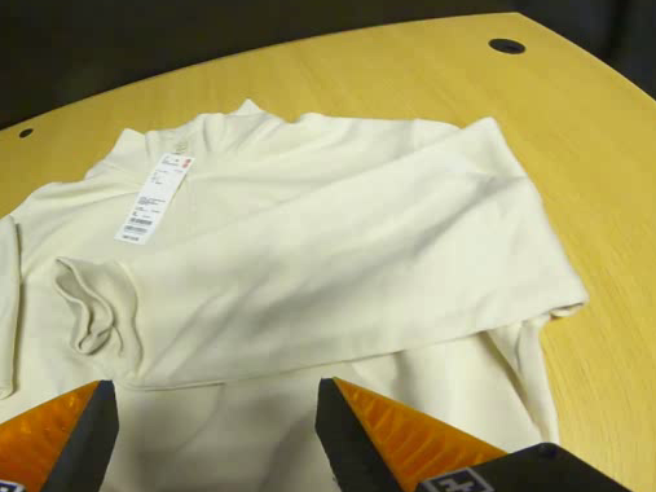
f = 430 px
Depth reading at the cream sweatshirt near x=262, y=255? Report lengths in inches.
12.3 inches
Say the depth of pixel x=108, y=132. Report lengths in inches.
18.5 inches
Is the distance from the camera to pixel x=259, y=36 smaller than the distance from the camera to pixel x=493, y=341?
No
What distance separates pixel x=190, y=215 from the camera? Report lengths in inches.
14.0 inches
